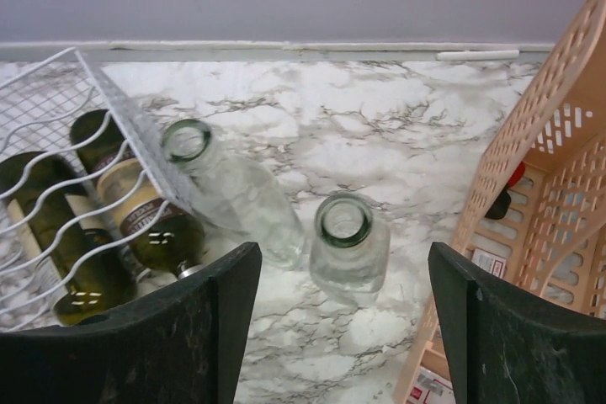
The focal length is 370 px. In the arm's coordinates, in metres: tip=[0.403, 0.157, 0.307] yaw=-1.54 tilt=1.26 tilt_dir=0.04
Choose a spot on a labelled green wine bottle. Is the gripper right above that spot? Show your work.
Labelled green wine bottle: at (167, 248)
Where the gripper would land: (362, 315)
Offset right in the image ≈ -0.203 m
Offset up in the image ≈ 0.063 m
Image right, in the arm's axes = (cos(yaw), sin(yaw)) = (cos(-1.54), sin(-1.54)) = (0.031, -1.000)
Image up, in the arm's axes = (-sin(yaw), cos(yaw)) = (1.000, 0.031)
Move = offset right × image right + offset up × image up = -0.203 × (0.031, -1.000) + 0.063 × (1.000, 0.031) = (0.057, 0.205) m
Goal = tip + move = (0.403, 0.157) + (0.057, 0.205) = (0.460, 0.362) m
Length of the move = √(0.057² + 0.205²) = 0.213 m
Lined up (within 0.02 m)? 0.213 ≥ 0.02, so no
